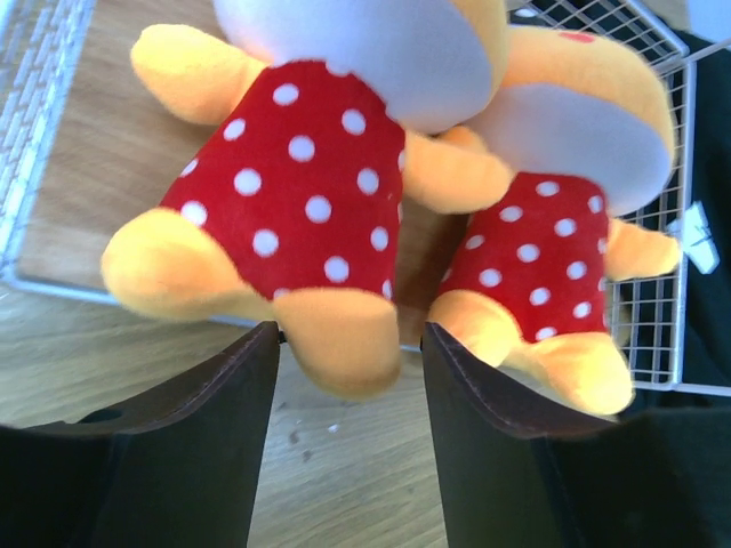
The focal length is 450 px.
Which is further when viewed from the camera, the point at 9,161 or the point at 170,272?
the point at 9,161

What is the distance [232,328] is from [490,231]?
0.407ft

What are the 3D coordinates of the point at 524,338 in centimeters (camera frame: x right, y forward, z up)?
(7.0, 19.9, -2.6)

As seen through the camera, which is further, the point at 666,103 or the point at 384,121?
the point at 666,103

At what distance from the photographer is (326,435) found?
8.56 inches

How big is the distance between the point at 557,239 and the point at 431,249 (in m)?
0.07

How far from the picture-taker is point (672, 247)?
0.22m

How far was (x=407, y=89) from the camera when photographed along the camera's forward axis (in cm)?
15.8

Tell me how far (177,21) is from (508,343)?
0.640ft

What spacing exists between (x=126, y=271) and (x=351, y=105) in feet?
0.28

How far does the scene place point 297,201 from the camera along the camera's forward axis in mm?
140

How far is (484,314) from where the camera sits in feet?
0.63

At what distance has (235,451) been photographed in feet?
0.34

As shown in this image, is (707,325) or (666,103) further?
(707,325)

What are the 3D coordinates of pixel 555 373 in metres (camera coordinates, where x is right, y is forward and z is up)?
(0.084, 0.200, -0.042)

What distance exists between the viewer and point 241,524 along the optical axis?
107 mm

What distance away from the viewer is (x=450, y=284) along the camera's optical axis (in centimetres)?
20.7

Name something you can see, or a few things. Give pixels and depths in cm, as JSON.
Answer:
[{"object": "bottom board", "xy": [81, 171], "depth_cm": 16.5}]
